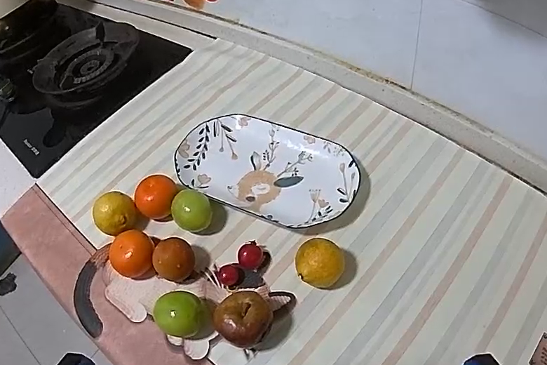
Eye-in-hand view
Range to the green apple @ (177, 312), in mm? 483 millimetres
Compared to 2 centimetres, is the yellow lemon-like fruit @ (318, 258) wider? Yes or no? Yes
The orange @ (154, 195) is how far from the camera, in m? 0.574 metres
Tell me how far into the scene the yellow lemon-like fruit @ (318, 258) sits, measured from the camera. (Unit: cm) 49.3 centimetres
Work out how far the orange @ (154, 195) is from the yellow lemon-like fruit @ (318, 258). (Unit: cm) 24.1 centimetres
